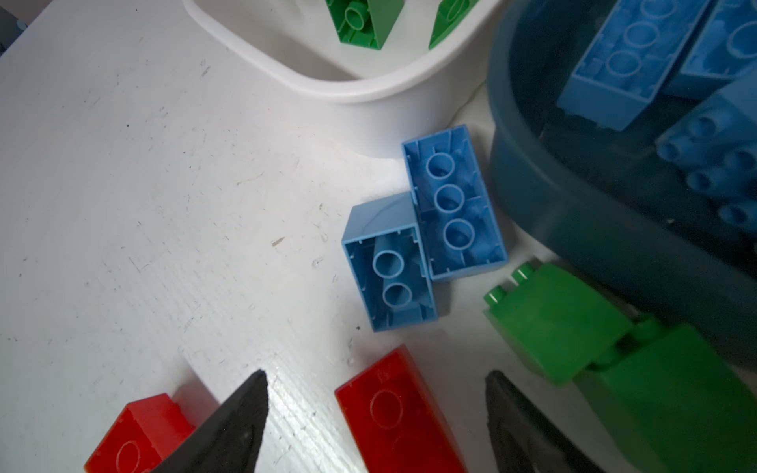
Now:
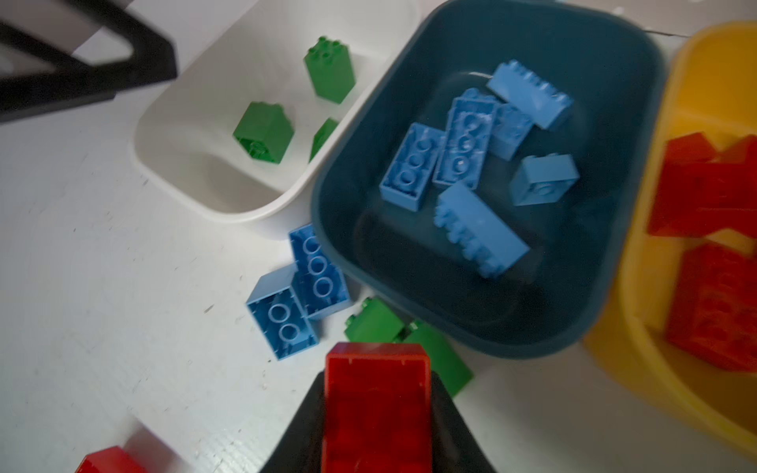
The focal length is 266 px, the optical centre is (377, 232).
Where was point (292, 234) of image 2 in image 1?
[407, 147]
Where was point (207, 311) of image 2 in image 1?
[276, 245]
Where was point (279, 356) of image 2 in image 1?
[376, 326]
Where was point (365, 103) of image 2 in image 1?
out of view
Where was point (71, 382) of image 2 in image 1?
[121, 303]
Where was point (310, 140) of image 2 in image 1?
[431, 16]
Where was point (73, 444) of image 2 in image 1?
[122, 375]
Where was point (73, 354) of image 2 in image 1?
[123, 270]
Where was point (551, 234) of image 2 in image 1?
out of view
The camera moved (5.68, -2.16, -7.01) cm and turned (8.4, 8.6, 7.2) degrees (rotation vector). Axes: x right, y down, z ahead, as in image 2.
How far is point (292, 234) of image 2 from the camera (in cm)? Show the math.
In image 1: (407, 147)
Lens distortion: small
Without the rotation = (407, 147) rotated by (-8.4, -8.6, -7.2) degrees = (359, 188)
Disparity in x = 359 − 292 = 67 px
Pixels from centre = 359 − 377 = -18 px
Depth = (focal length × move right − pixels from centre × move ahead) / disparity = (266 × 5.68 − (-18) × (-7.01)) / 67 = (1510.88 − 126.18) / 67 = 1384.7 / 67 = 20.7 cm
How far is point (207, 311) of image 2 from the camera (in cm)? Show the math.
In image 1: (276, 245)
Lens distortion: small
Without the rotation = (276, 245) rotated by (-8.4, -8.6, -7.2) degrees = (230, 304)
Disparity in x = 230 − 207 = 23 px
Pixels from centre = 230 − 377 = -147 px
Depth = (focal length × move right − pixels from centre × move ahead) / disparity = (266 × 5.68 − (-147) × (-7.01)) / 23 = (1510.88 − 1030.47) / 23 = 480.41 / 23 = 20.9 cm
